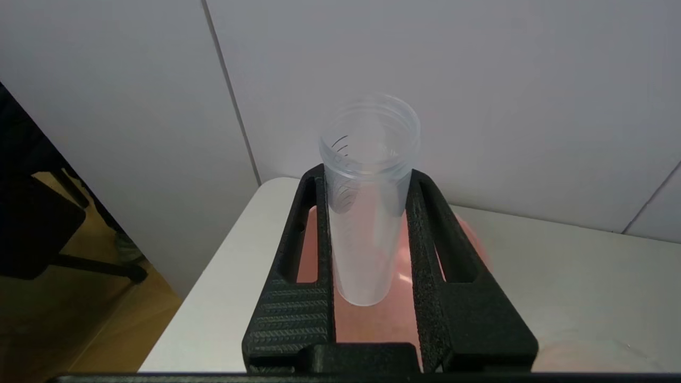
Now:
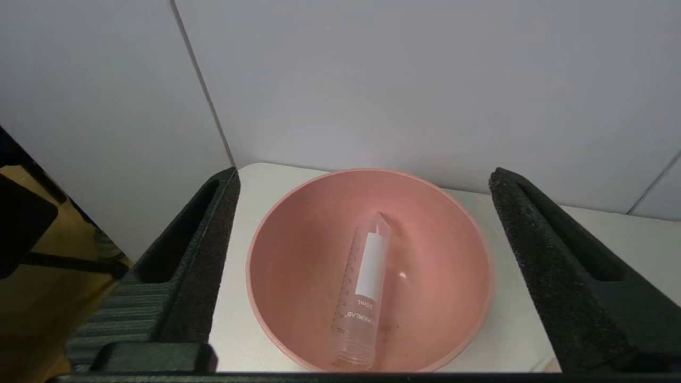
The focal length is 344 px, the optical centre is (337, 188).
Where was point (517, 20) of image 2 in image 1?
[514, 60]
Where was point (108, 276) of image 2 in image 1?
[128, 280]
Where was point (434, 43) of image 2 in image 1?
[442, 77]
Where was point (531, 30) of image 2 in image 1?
[527, 68]
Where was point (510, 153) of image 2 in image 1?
[511, 174]
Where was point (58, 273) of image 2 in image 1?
[80, 275]
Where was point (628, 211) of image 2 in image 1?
[623, 231]
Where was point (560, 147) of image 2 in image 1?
[557, 169]
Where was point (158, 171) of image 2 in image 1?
[187, 181]
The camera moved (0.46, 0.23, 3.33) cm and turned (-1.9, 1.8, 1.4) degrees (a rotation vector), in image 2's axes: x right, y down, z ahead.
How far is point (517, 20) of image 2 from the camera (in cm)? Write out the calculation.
Match in image 1: (514, 60)
Lens distortion: small
Without the rotation = (514, 60) rotated by (1.9, -1.8, -1.4) degrees = (499, 45)
Disparity in y = 45 - 20 = 25 px
Pixels from centre = 45 - 188 = -143 px
Depth = (focal length * move down - pixels from centre * move ahead) / disparity = (344 * 0.23 - (-143) * 3.33) / 25 = (79.12 - (-476.19)) / 25 = 555.31 / 25 = 22.2 cm
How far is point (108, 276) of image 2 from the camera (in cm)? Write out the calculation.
Match in image 1: (128, 280)
Lens distortion: small
Without the rotation = (128, 280) rotated by (1.9, -1.8, -1.4) degrees = (117, 275)
Disparity in x = 117 - 108 = 9 px, too small to triangulate
Estimated depth: about 117.0 cm
